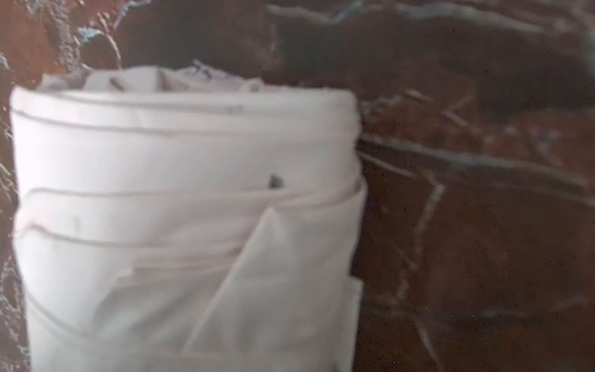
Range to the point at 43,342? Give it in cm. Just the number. 7.3
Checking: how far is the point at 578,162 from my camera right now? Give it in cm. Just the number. 8.0
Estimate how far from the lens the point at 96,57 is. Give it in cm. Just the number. 12.0
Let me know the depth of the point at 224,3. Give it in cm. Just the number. 10.0
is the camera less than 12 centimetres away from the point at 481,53 yes
